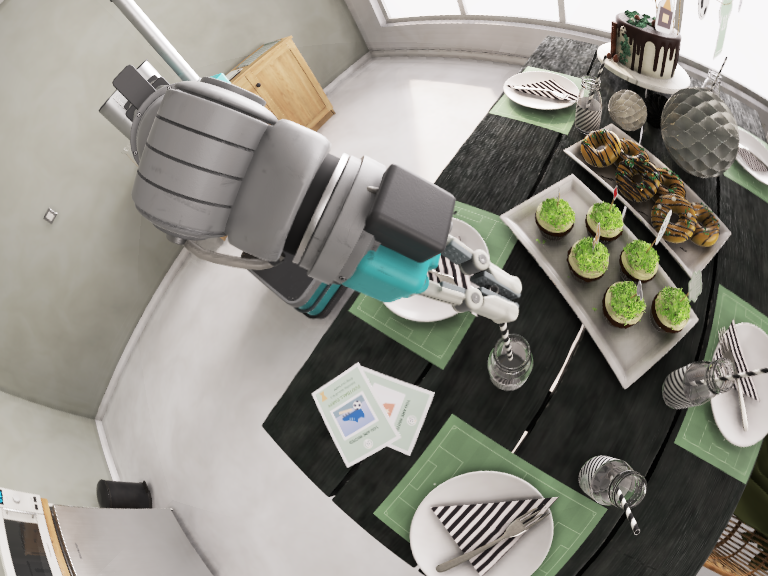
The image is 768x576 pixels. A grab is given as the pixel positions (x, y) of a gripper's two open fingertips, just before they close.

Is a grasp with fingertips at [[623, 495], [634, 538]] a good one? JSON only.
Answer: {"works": true}

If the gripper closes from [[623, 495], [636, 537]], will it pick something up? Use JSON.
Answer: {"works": true}

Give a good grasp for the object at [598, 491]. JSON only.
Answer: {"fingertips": [[619, 448], [643, 507]]}

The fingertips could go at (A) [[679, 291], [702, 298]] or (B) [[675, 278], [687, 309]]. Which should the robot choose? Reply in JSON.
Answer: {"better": "A", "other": "slips"}

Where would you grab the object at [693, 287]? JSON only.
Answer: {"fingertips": [[683, 313], [696, 268]]}

